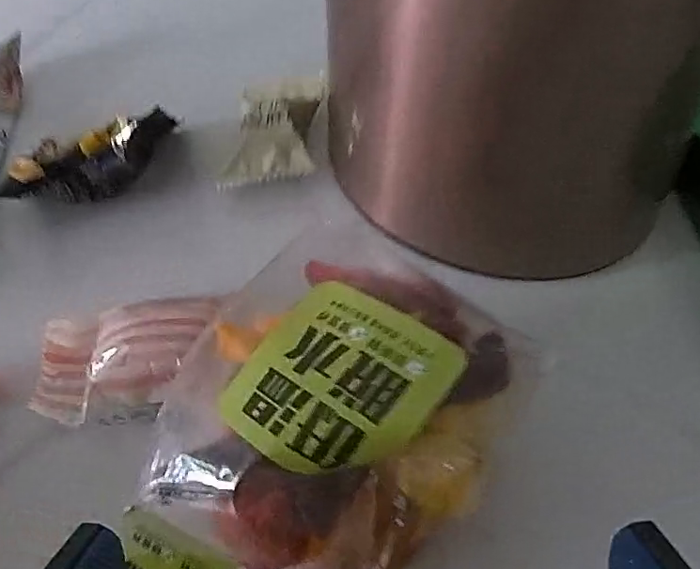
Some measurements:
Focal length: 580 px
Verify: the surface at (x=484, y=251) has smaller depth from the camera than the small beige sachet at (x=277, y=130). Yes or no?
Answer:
Yes
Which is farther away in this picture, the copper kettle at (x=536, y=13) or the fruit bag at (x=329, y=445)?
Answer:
The copper kettle
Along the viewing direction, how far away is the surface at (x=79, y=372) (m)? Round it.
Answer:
0.18 meters
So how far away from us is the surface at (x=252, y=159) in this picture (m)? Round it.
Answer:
0.22 meters
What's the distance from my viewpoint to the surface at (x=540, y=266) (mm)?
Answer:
197 millimeters
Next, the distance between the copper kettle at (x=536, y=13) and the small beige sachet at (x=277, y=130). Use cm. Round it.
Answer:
12 centimeters
